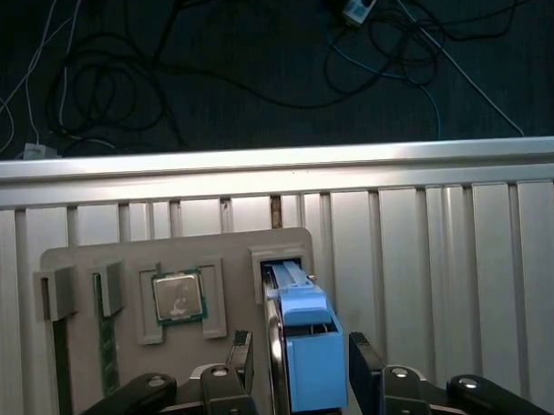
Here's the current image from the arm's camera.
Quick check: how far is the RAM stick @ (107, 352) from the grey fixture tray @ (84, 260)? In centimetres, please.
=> 7.0
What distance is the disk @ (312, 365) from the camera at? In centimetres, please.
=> 12.6
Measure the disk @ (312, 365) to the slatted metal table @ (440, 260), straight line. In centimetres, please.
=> 20.8
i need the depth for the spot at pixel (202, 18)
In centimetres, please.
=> 112.2
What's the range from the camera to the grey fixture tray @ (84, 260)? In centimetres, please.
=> 26.9
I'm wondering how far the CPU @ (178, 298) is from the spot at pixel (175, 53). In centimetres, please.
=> 104.3
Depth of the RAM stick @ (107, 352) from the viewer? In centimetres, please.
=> 25.7
